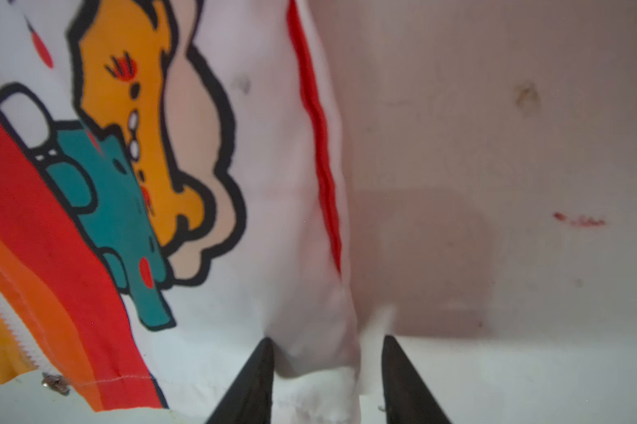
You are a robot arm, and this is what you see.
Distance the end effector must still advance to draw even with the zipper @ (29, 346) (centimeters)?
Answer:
4.1cm from the fingertips.
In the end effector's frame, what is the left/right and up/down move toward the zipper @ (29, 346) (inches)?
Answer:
Move the gripper 6.9in left and 2.2in down.
